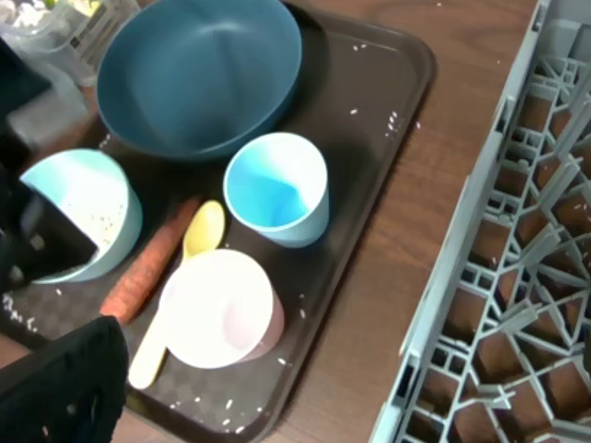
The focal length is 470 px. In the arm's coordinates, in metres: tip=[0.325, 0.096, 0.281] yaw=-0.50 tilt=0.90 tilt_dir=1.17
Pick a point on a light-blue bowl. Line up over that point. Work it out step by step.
Light-blue bowl: pixel (80, 178)
Going straight down, the gripper lands at: (386, 394)
Offset right in the picture ≈ -0.281 m
Offset up in the picture ≈ 0.184 m
Picture right, in the arm's axes = (cos(yaw), sin(yaw)) = (cos(-0.50), sin(-0.50)) = (0.878, -0.479)
Picture up, in the arm's axes = (-sin(yaw), cos(yaw)) = (0.479, 0.878)
Move = offset right × picture right + offset up × picture up = -0.281 × (0.878, -0.479) + 0.184 × (0.479, 0.878) = (-0.159, 0.296) m
Target = tip + move = (0.325, 0.096) + (-0.159, 0.296) = (0.166, 0.392) m
Length of the move = √((-0.159)² + 0.296²) = 0.336 m
Lined up before moving (within 0.02 m)? 0.336 ≥ 0.02, so no
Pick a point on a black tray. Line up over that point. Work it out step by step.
Black tray: pixel (367, 71)
Going straight down, the gripper lands at: (386, 394)
Offset right in the picture ≈ -0.015 m
Offset up in the picture ≈ 0.301 m
Picture right, in the arm's axes = (cos(yaw), sin(yaw)) = (cos(-0.50), sin(-0.50)) = (0.878, -0.479)
Picture up, in the arm's axes = (-sin(yaw), cos(yaw)) = (0.479, 0.878)
Move = offset right × picture right + offset up × picture up = -0.015 × (0.878, -0.479) + 0.301 × (0.479, 0.878) = (0.131, 0.271) m
Target = tip + move = (0.325, 0.096) + (0.131, 0.271) = (0.456, 0.367) m
Length of the move = √(0.131² + 0.271²) = 0.301 m
Lined up before moving (within 0.02 m)? 0.301 ≥ 0.02, so no
